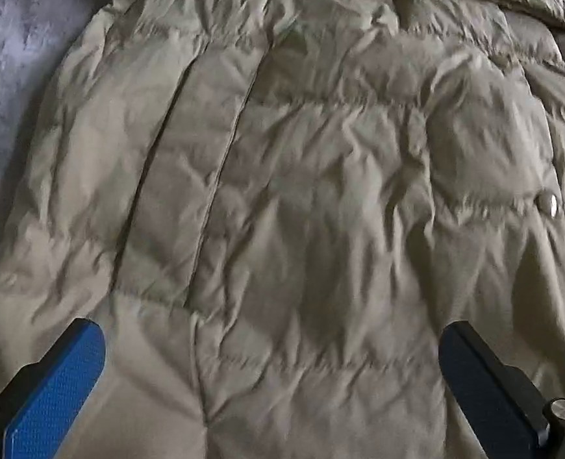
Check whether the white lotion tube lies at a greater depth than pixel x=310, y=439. no white lotion tube visible
Please give distance of pixel x=92, y=137 from pixel x=456, y=41. Give it in centimeters. A rough figure will do. Spell it out. twenty-two centimetres
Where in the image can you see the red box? not in view
What distance is pixel x=528, y=301 from the camera at in centimeters? A rough figure will do. Spell it out. sixteen centimetres
Say the depth of the small snap. Give it in centimeters. A rough figure will do. Spell it out. eighteen centimetres
